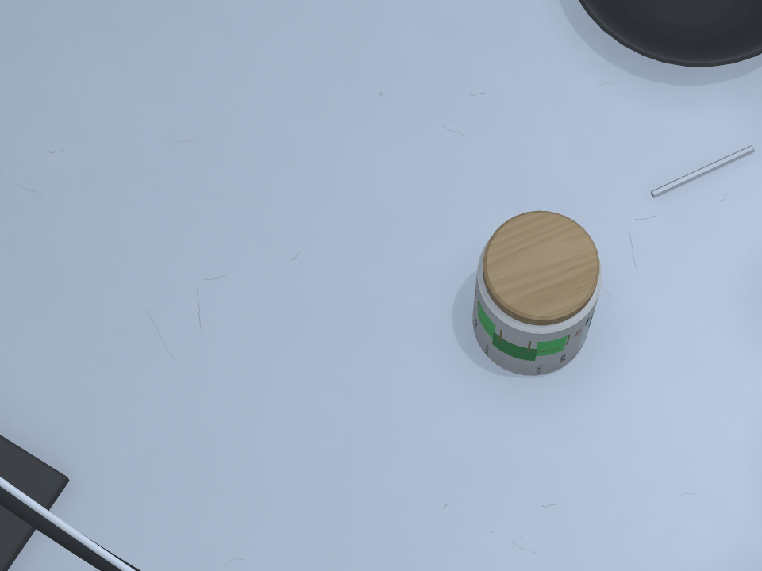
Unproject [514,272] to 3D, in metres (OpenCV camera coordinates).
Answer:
(0.083, -0.008, 1.200)

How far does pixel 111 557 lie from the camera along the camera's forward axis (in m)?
0.976

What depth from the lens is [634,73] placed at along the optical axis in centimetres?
137.4

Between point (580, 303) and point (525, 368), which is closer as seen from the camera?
point (580, 303)

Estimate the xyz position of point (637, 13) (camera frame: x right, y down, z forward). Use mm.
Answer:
(184, -195, 1384)

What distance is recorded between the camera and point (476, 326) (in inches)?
50.54

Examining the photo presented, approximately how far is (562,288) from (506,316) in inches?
1.58

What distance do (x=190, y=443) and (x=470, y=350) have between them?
19.9 cm

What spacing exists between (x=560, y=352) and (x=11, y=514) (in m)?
0.373

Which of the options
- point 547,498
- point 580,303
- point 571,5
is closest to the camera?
point 580,303

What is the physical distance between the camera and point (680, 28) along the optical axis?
1380 mm

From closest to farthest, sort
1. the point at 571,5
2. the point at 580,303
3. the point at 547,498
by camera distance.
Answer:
the point at 580,303 < the point at 547,498 < the point at 571,5

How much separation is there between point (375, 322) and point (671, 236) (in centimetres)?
21.3

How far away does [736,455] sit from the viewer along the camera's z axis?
50.47 inches

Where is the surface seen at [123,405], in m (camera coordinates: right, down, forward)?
(-0.173, 0.081, 1.298)

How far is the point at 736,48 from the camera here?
135.6 centimetres

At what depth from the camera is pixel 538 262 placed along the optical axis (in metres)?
1.202

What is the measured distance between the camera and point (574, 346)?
1264 millimetres

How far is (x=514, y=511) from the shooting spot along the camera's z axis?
1.271 meters

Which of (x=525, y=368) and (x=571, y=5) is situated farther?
(x=571, y=5)

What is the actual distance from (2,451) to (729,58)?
56.3 centimetres

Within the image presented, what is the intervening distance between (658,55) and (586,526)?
332 millimetres
